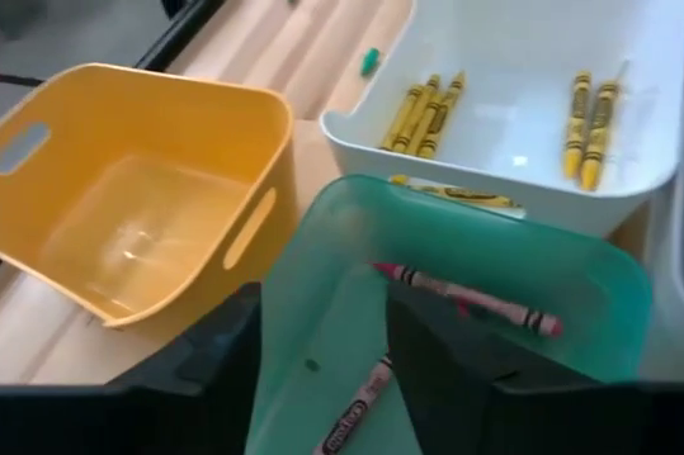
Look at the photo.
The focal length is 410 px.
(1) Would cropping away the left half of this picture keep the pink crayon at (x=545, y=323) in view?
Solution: yes
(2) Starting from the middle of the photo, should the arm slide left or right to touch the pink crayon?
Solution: right
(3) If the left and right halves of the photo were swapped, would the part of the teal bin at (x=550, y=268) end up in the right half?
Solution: no
